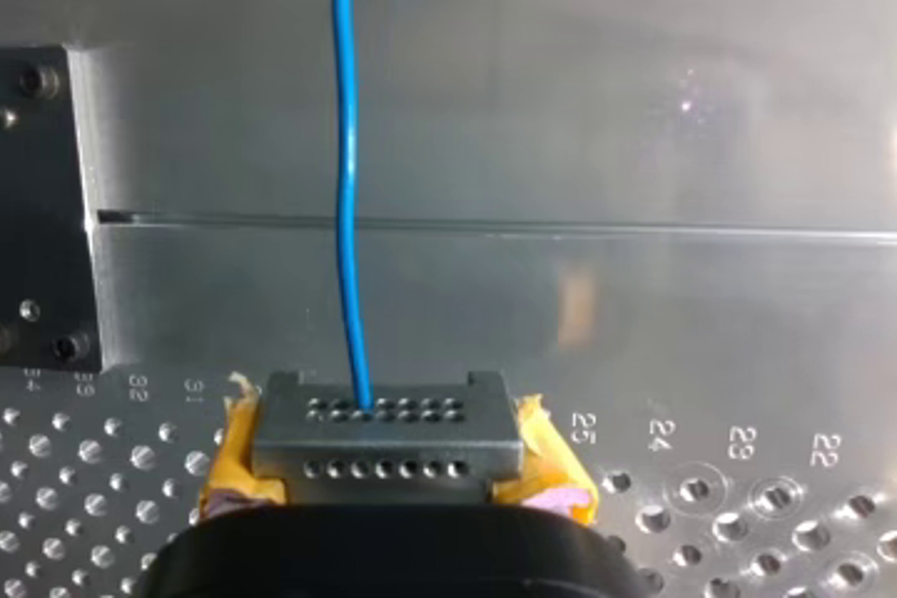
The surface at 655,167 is 0.000 meters above the table.
